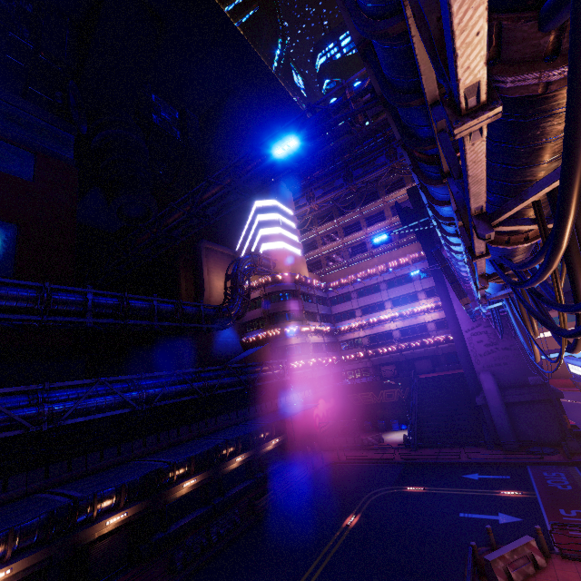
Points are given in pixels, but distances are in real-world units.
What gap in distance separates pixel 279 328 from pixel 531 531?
97.1 ft

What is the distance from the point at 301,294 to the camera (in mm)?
44375

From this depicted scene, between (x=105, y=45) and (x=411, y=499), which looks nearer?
(x=411, y=499)

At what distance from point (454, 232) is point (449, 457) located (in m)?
21.5

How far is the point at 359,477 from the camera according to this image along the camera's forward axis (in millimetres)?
24328

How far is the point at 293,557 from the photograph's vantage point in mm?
15250

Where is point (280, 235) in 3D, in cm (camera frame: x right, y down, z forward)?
(-148, -852, 4506)

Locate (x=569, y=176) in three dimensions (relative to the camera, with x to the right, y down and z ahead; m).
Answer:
(1.90, -0.77, 1.97)

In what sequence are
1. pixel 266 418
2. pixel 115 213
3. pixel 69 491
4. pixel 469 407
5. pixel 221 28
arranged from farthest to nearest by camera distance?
pixel 221 28 → pixel 115 213 → pixel 469 407 → pixel 266 418 → pixel 69 491

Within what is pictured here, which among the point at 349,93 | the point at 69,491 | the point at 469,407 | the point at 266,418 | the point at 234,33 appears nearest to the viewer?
the point at 69,491

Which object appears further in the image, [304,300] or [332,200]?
[332,200]

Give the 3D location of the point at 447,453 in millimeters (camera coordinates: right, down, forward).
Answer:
(13763, 14321, 25531)

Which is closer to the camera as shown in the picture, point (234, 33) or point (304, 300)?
point (304, 300)

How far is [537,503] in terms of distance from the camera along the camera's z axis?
635 inches

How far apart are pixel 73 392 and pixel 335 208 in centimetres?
5465

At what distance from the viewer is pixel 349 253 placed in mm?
58344

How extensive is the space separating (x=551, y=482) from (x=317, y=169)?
5388cm

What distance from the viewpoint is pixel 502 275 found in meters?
7.07

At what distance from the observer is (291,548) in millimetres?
16062

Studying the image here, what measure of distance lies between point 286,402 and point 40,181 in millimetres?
34347

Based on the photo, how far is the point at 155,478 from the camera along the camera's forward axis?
19094mm

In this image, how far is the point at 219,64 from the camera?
59.4 metres

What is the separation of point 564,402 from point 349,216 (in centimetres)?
4243
